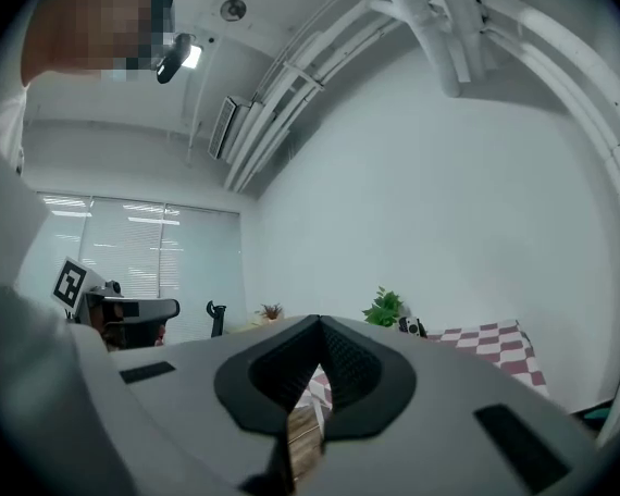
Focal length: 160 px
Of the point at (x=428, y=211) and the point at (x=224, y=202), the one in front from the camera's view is the point at (x=428, y=211).
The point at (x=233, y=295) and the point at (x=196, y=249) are 2.5 feet apart.
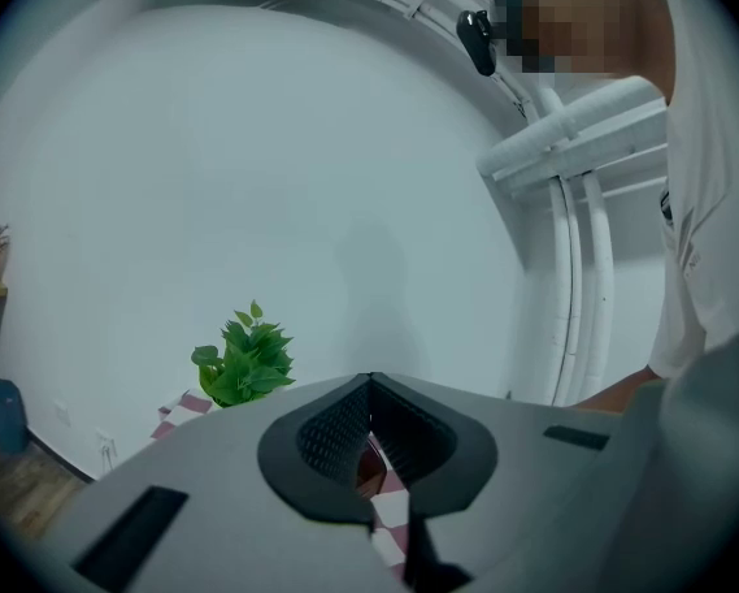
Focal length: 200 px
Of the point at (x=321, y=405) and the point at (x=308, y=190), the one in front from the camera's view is the point at (x=321, y=405).
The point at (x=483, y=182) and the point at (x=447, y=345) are 2.9 feet apart.
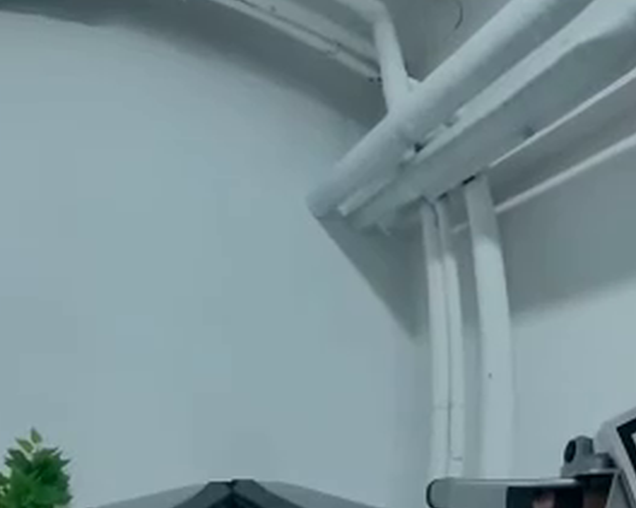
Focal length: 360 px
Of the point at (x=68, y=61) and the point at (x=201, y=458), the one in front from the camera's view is the point at (x=201, y=458).
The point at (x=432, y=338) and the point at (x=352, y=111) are 4.2 feet apart.
